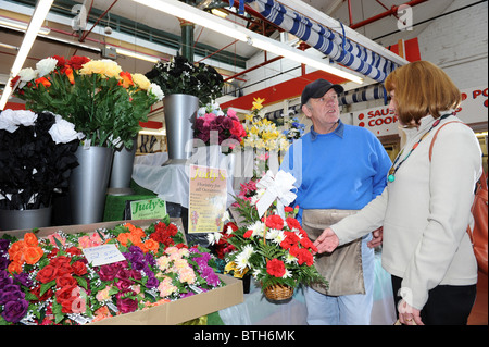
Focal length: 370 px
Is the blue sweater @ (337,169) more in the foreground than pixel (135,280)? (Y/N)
N.
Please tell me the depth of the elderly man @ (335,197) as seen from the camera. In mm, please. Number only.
2125
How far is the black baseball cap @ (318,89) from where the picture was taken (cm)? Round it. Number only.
231
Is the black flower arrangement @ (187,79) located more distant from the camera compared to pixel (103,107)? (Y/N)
Y.
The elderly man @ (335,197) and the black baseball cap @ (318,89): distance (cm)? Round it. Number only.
69
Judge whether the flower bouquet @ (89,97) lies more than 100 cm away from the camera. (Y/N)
Y.
